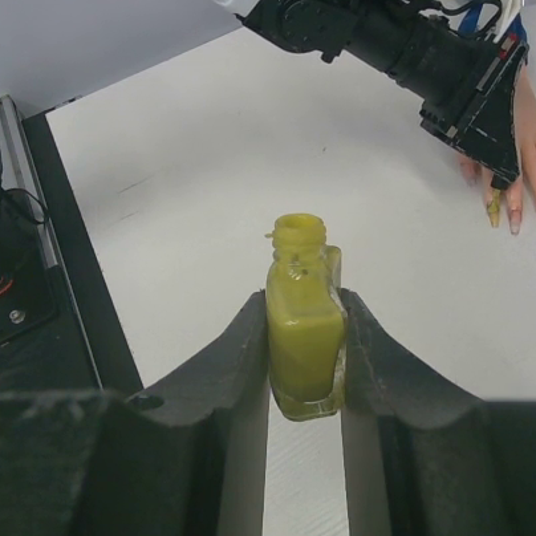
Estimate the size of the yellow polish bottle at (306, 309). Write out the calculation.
Actual size ≈ 4.8 cm
Opposite edges: (306, 214), (306, 419)
Size in the image = 419 - 214 = 205 px
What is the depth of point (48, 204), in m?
0.60
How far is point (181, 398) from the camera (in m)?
0.08
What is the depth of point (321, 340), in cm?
11.1
